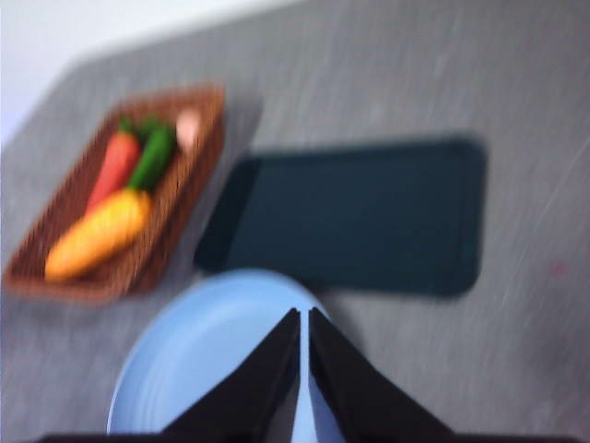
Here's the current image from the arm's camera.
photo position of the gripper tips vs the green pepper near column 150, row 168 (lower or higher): lower
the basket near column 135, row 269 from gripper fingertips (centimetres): 28.8
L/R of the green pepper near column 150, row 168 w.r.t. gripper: left
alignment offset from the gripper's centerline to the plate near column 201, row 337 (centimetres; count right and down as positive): [-9.0, 15.9]
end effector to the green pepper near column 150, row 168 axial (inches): 14.9
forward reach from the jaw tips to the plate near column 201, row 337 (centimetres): 20.4
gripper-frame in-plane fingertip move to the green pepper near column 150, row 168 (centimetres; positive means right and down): [-17.9, 4.9]
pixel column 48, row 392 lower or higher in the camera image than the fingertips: lower
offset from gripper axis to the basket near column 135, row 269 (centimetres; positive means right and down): [-14.8, 10.3]
